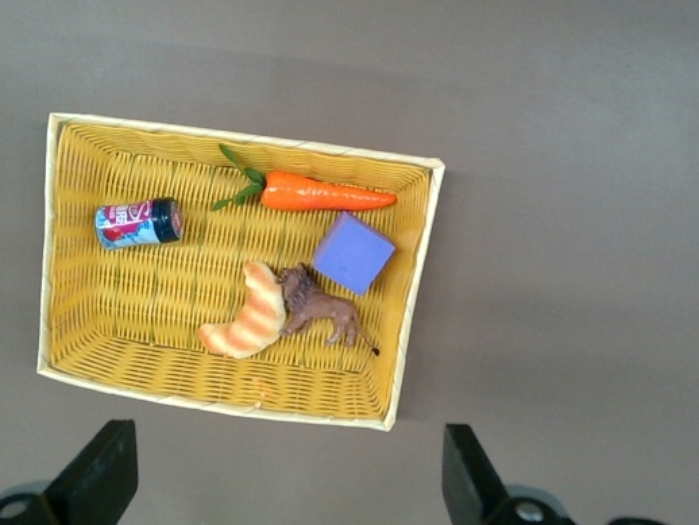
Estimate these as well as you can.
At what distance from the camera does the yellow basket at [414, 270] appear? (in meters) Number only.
0.531
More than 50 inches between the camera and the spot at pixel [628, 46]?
No
